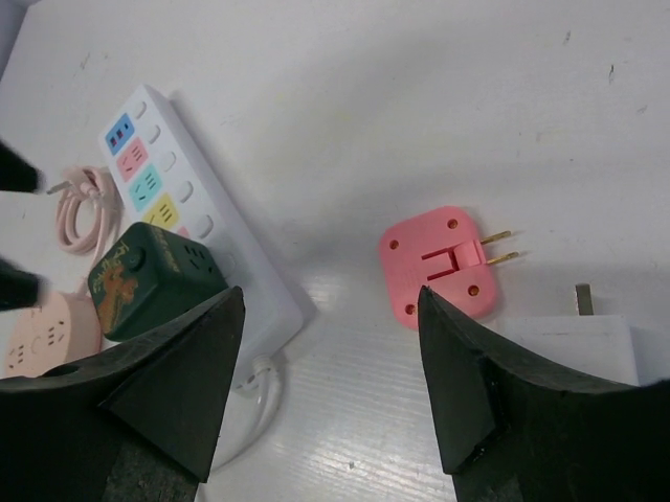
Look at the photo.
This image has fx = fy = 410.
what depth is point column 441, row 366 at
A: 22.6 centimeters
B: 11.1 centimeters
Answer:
B
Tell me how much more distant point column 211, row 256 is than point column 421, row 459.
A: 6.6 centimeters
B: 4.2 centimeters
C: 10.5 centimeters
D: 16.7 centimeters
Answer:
A
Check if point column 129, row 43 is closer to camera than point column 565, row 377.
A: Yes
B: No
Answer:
B
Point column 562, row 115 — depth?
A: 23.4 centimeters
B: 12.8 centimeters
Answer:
A
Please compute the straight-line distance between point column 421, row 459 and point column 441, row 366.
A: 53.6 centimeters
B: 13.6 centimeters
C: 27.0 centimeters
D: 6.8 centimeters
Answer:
B
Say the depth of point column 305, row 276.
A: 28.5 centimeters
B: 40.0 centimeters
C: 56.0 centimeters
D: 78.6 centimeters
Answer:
A
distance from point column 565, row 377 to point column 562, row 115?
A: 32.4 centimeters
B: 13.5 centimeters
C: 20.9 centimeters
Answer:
C
